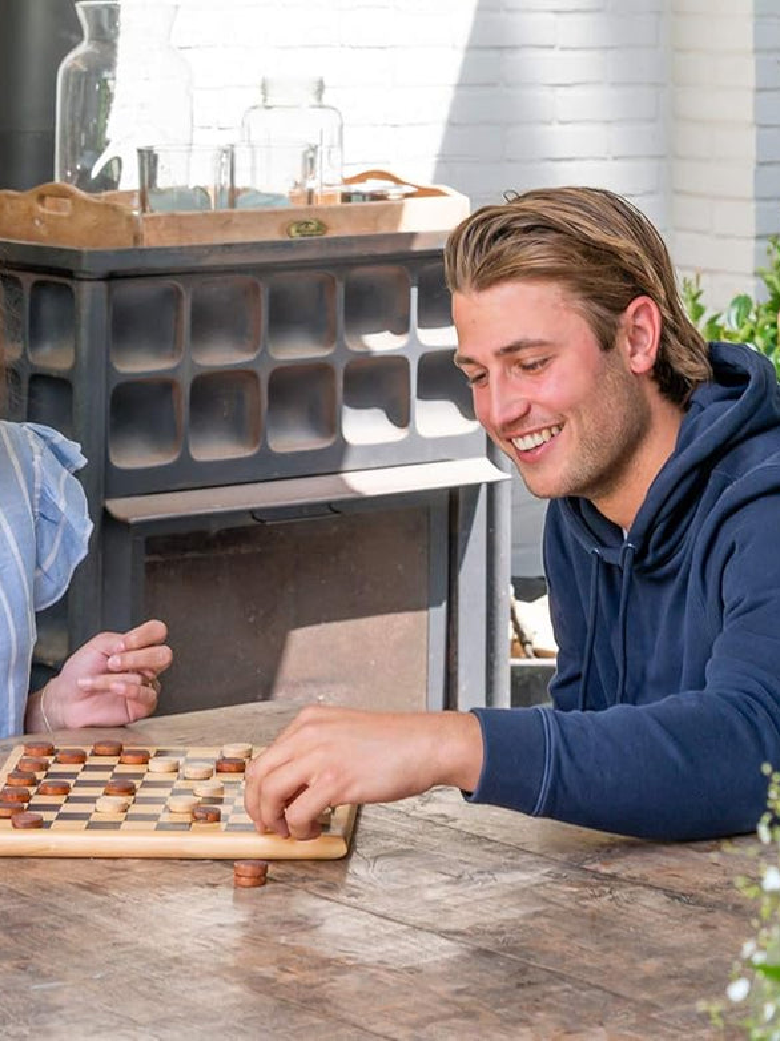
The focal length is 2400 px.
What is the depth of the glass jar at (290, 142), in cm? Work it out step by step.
Endpoints: (290, 76), (290, 196)
Actual size ≈ 21.6 cm
Size in the image = 196 - 76 = 120 px
Depth = focal length · actual size / size in the image = 2400 · 21.6 / 120 = 432.0 cm
